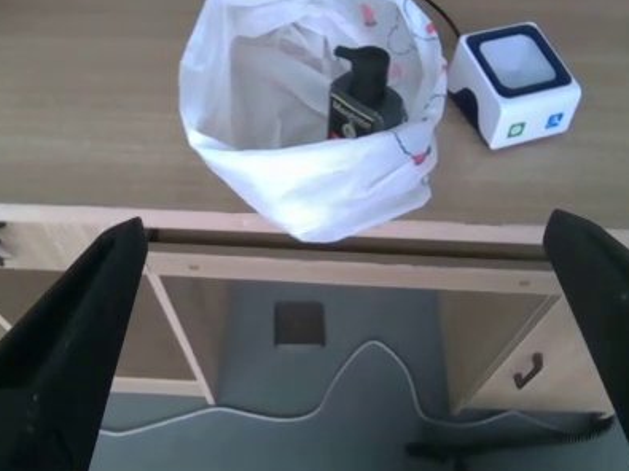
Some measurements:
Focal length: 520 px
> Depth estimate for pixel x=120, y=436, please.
About 1055 millimeters
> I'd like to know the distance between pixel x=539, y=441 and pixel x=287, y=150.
About 968 millimeters
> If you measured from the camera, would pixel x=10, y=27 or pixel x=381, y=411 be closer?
Pixel x=10, y=27
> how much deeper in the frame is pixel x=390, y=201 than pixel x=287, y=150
About 75 millimeters
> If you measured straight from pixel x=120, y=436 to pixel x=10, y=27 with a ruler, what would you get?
About 780 millimeters
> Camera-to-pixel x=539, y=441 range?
About 1091 millimeters
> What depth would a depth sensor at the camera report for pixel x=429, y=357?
About 1179 millimeters
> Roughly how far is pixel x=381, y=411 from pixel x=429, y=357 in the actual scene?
About 166 millimeters
